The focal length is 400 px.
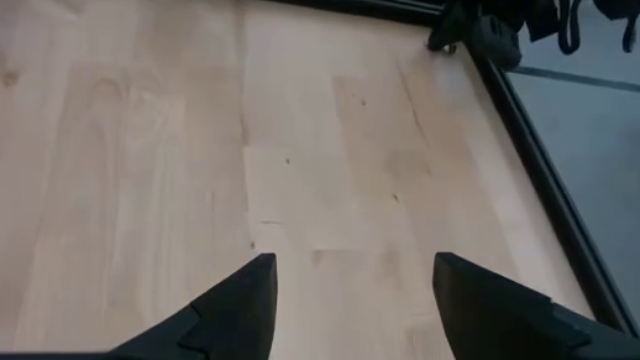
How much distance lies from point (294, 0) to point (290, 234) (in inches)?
11.78

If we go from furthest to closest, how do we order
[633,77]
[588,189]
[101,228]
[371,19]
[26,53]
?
1. [633,77]
2. [588,189]
3. [371,19]
4. [26,53]
5. [101,228]

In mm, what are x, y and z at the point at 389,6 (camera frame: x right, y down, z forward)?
(87, -215, 508)

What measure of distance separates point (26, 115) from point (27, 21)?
0.356 feet

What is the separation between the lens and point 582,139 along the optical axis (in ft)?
6.614

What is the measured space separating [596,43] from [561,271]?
294.8 cm

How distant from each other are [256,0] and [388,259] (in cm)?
32.8

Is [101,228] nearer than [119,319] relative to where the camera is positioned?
No

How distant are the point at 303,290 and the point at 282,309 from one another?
22 millimetres

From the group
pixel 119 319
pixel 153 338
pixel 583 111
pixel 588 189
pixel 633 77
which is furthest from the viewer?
pixel 633 77

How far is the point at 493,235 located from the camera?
367 mm

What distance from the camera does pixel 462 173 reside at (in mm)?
400

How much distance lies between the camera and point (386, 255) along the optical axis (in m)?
0.323

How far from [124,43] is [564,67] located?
2612 millimetres

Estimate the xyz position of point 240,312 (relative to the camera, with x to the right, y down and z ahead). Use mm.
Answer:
(-14, 24, 71)

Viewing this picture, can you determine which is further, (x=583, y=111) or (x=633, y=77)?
(x=633, y=77)

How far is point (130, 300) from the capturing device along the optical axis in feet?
0.823

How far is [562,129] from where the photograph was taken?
6.612ft

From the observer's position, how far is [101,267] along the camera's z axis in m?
0.257

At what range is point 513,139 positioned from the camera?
0.453 metres

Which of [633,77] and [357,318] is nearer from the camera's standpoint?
[357,318]

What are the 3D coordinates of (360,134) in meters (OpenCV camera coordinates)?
(0.039, -0.044, 0.391)

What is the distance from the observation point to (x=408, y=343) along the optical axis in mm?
287
